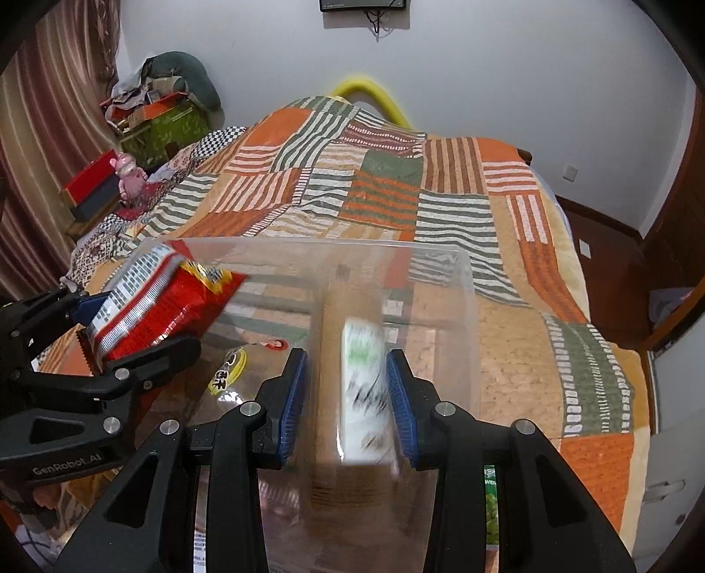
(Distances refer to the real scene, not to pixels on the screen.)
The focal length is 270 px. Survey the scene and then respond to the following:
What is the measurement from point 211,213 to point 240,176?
0.108 metres

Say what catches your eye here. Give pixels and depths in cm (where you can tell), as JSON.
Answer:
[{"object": "clear plastic bin", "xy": [458, 282]}, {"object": "orange-and-green striped patchwork quilt", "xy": [388, 185], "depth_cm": 42.5}, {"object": "blurred brown-and-white snack pack", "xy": [364, 392], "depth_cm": 10.2}]

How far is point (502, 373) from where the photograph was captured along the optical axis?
152 mm

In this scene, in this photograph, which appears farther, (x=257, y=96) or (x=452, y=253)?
(x=257, y=96)

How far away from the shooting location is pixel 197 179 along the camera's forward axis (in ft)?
1.651

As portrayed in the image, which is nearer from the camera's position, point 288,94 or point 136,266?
point 136,266

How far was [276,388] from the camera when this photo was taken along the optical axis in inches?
3.37

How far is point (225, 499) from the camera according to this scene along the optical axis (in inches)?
1.65

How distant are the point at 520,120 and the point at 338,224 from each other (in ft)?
4.415

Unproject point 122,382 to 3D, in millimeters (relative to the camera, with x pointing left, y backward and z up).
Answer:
(85, -74, -35)

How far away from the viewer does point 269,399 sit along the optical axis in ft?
0.264

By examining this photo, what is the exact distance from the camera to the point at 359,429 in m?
0.095

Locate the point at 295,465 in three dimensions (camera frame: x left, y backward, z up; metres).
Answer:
(0.019, -0.091, -0.068)

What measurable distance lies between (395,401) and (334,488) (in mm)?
44

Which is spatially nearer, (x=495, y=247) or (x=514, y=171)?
(x=495, y=247)

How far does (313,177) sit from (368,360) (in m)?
0.408

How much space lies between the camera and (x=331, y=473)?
88mm

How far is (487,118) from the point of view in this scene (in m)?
1.039
